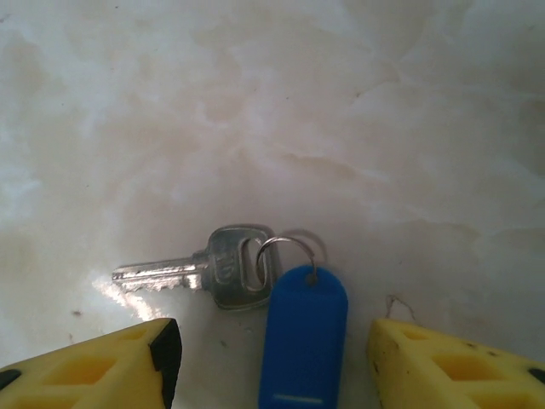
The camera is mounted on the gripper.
> Can you measure the silver key @ x=213, y=271 to pixel x=200, y=390? Use centimeters.
3.6
> Could you estimate how far the silver key @ x=213, y=271 is from the camera? Use centimeters.
10.1
> For this image, determine the depth of the pale table @ x=341, y=102. Use centimeters.
9.9
> Depth ordering question: pixel x=511, y=171 in front of pixel x=2, y=176 relative to the camera? Return a boolean.
true
> For this image, determine the depth of pixel x=200, y=390. Use centimeters.
10.1
